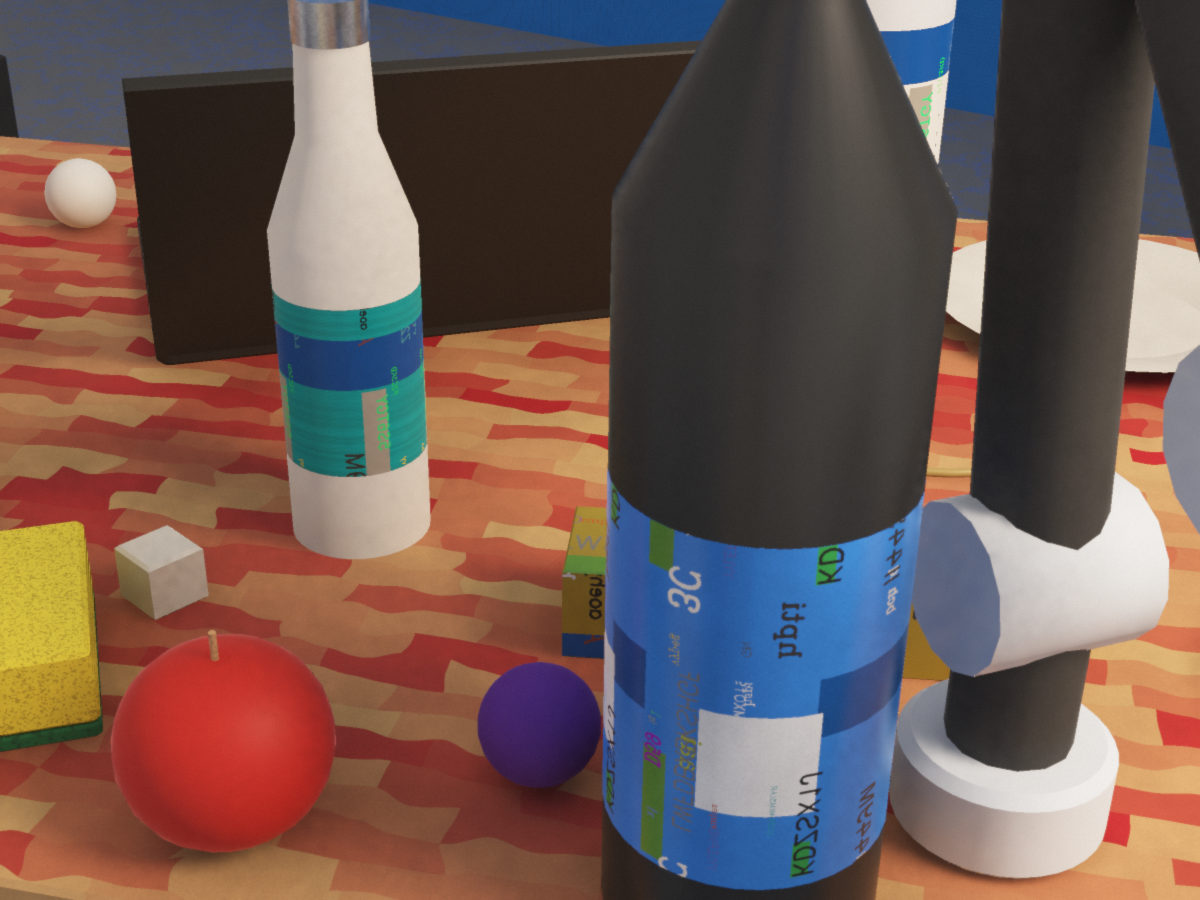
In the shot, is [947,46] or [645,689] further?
[947,46]

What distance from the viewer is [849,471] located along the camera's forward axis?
418 mm

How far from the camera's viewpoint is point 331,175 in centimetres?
63.8

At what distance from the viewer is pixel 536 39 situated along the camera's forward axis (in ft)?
15.779

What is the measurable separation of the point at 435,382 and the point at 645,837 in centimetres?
41.2

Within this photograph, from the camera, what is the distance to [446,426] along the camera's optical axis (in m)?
0.817

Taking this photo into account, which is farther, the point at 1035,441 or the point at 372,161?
the point at 372,161

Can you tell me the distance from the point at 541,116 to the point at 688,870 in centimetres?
41.7

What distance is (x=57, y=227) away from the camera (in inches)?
41.24

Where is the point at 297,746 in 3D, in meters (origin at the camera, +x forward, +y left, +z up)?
(0.525, 0.095, -0.093)

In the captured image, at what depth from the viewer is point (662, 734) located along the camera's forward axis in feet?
1.527

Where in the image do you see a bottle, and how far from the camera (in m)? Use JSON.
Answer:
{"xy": [347, 304], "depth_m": 0.653}

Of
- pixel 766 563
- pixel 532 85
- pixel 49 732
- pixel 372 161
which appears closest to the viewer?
pixel 766 563

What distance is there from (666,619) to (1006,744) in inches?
5.84

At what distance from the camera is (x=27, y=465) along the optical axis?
777 mm

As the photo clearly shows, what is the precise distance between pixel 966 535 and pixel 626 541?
114 millimetres

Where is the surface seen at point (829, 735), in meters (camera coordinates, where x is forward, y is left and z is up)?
(0.458, -0.063, -0.078)

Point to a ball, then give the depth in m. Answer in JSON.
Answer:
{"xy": [80, 193], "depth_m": 1.020}

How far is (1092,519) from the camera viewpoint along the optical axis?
19.61 inches
